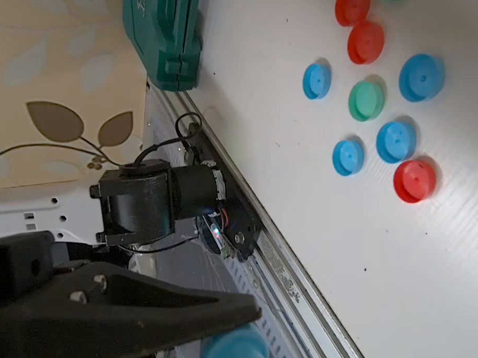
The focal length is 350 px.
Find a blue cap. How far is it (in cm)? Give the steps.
Position in the image: (421, 76)
Edge pixels: (399, 77), (445, 77)
Size in the image = 445 - 399 = 46 px
Actual size ≈ 2.6 cm
Depth = focal length · actual size / size in the image = 350 · 2.6 / 46 = 19.8 cm
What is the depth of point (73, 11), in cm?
52.1
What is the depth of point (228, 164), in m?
0.41
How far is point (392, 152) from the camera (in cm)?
23.5
